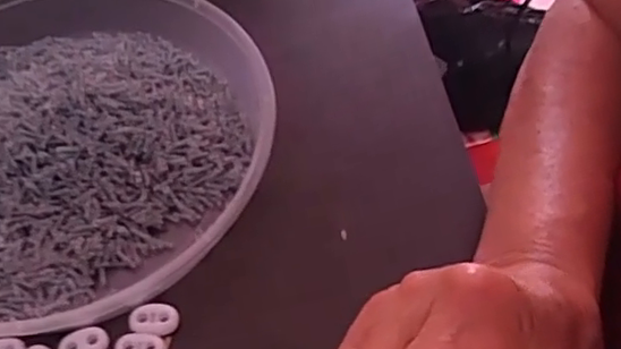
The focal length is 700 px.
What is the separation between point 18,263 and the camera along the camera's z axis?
33.6 cm

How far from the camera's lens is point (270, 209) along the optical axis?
0.365 m

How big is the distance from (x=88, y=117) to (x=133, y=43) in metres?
0.090

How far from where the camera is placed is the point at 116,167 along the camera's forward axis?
0.357m

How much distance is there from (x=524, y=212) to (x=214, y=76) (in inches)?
7.87

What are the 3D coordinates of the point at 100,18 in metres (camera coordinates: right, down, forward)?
(-0.134, -0.099, 0.441)

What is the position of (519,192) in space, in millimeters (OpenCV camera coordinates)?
(91, 8, 314)

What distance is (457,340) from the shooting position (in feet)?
0.685

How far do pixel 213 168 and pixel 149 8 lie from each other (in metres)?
0.124

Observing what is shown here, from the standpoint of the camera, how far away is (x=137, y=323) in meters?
0.322

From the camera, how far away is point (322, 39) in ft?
1.451

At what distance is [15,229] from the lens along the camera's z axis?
343mm

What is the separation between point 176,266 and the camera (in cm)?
31.3

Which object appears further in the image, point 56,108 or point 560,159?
point 56,108

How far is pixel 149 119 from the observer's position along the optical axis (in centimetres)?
37.4

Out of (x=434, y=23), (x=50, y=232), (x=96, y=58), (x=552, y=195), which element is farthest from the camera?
(x=434, y=23)

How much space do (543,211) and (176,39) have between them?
245 mm

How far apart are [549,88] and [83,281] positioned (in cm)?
24.3

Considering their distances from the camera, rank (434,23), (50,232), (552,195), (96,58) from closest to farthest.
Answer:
(552,195), (50,232), (96,58), (434,23)

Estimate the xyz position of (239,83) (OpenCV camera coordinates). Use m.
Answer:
(-0.041, -0.052, 0.398)

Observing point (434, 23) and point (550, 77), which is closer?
point (550, 77)

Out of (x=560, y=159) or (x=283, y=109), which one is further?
(x=283, y=109)
